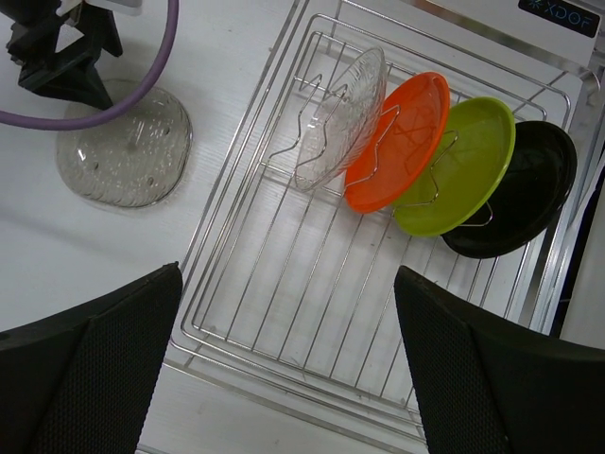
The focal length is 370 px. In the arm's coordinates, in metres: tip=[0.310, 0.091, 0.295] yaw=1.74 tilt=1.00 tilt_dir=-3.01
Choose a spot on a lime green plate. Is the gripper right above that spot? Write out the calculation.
Lime green plate: pixel (463, 170)
Where the gripper would land: (282, 273)
Gap right in the image ≈ 0.169 m
Gap up in the image ≈ 0.097 m
Image right, in the arm's axes = (cos(yaw), sin(yaw)) = (cos(1.74), sin(1.74)) = (-0.168, 0.986)
Image up, in the arm's axes = (-sin(yaw), cos(yaw)) = (-0.986, -0.168)
Move = gap right × image right + gap up × image up = 0.169 × (-0.168, 0.986) + 0.097 × (-0.986, -0.168) = (-0.124, 0.150) m
New position = tip + move = (0.310, 0.091) + (-0.124, 0.150) = (0.186, 0.241) m
Length of the move = √((-0.124)² + 0.150²) = 0.195 m
Lined up (within 0.02 m)? 0.195 ≥ 0.02, so no
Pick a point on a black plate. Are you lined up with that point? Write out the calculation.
Black plate: pixel (520, 189)
Where the gripper would land: (282, 273)
Gap right in the image ≈ 0.220 m
Gap up in the image ≈ 0.079 m
Image right, in the arm's axes = (cos(yaw), sin(yaw)) = (cos(1.74), sin(1.74)) = (-0.168, 0.986)
Image up, in the arm's axes = (-sin(yaw), cos(yaw)) = (-0.986, -0.168)
Move = gap right × image right + gap up × image up = 0.220 × (-0.168, 0.986) + 0.079 × (-0.986, -0.168) = (-0.115, 0.204) m
New position = tip + move = (0.310, 0.091) + (-0.115, 0.204) = (0.195, 0.295) m
Length of the move = √((-0.115)² + 0.204²) = 0.234 m
Lined up (within 0.02 m)? 0.234 ≥ 0.02, so no
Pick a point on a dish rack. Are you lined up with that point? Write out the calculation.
Dish rack: pixel (276, 375)
Where the gripper would land: (282, 273)
Gap right in the image ≈ -0.006 m
Gap up in the image ≈ -0.115 m
Image right, in the arm's axes = (cos(yaw), sin(yaw)) = (cos(1.74), sin(1.74)) = (-0.168, 0.986)
Image up, in the arm's axes = (-sin(yaw), cos(yaw)) = (-0.986, -0.168)
Move = gap right × image right + gap up × image up = -0.006 × (-0.168, 0.986) + (-0.115) × (-0.986, -0.168) = (0.114, 0.013) m
New position = tip + move = (0.310, 0.091) + (0.114, 0.013) = (0.424, 0.104) m
Length of the move = √(0.114² + 0.013²) = 0.115 m
Lined up (within 0.02 m)? 0.115 ≥ 0.02, so no
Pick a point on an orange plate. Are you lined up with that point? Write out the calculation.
Orange plate: pixel (406, 132)
Where the gripper would land: (282, 273)
Gap right in the image ≈ 0.116 m
Gap up in the image ≈ 0.135 m
Image right, in the arm's axes = (cos(yaw), sin(yaw)) = (cos(1.74), sin(1.74)) = (-0.168, 0.986)
Image up, in the arm's axes = (-sin(yaw), cos(yaw)) = (-0.986, -0.168)
Move = gap right × image right + gap up × image up = 0.116 × (-0.168, 0.986) + 0.135 × (-0.986, -0.168) = (-0.153, 0.092) m
New position = tip + move = (0.310, 0.091) + (-0.153, 0.092) = (0.157, 0.183) m
Length of the move = √((-0.153)² + 0.092²) = 0.179 m
Lined up (within 0.02 m)? 0.179 ≥ 0.02, so no
